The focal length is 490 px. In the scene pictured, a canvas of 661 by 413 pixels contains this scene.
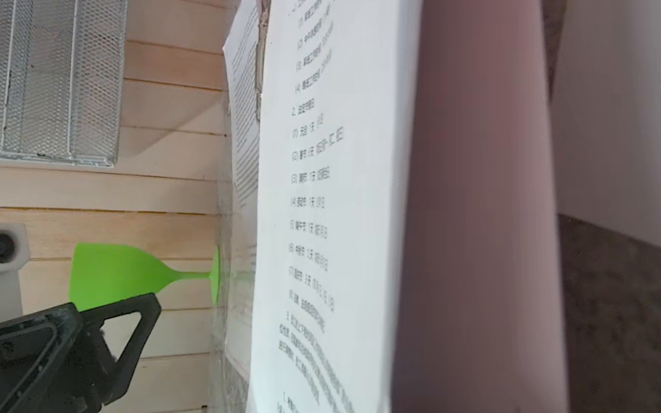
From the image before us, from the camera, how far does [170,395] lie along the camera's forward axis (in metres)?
0.774

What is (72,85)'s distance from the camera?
63.3 cm

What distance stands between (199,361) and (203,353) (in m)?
0.012

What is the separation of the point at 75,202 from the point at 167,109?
0.591ft

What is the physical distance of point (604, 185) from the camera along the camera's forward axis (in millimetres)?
78

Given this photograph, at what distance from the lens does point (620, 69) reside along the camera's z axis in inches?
2.87

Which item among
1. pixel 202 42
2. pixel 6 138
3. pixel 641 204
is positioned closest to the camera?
pixel 641 204

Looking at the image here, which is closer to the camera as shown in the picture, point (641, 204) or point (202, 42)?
point (641, 204)

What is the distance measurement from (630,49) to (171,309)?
2.534 ft

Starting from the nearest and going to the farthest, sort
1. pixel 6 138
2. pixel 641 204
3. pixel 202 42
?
pixel 641 204 < pixel 6 138 < pixel 202 42

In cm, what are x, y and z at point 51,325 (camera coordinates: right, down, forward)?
(-15.3, 6.1, 28.8)

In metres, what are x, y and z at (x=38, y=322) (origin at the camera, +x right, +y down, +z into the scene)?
(-0.162, 0.060, 0.292)

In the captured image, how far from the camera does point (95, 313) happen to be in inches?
13.84

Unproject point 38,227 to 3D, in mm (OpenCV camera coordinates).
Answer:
(-403, 25, 717)

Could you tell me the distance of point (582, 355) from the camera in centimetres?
8.3

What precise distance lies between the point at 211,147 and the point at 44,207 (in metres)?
0.238

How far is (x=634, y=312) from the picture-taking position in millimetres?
74

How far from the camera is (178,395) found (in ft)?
2.552

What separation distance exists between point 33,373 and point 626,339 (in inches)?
11.97

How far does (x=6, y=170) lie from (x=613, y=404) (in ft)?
2.621

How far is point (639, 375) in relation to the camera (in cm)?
7.3
